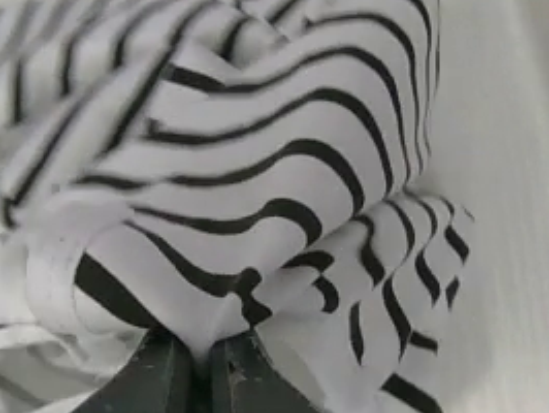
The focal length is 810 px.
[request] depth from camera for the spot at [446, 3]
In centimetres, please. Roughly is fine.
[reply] about 29 centimetres
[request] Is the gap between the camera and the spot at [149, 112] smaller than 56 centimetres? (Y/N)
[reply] Y
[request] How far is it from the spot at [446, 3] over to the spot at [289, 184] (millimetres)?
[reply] about 156 millimetres
